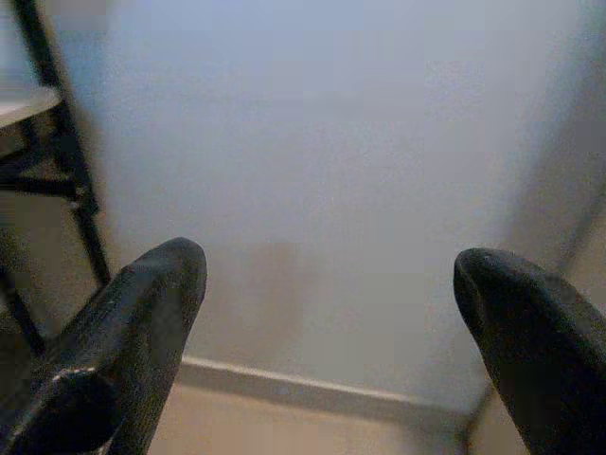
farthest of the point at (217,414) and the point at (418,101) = point at (217,414)
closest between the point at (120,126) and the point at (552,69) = point at (552,69)
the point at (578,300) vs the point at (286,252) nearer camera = point at (578,300)
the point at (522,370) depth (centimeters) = 7.5
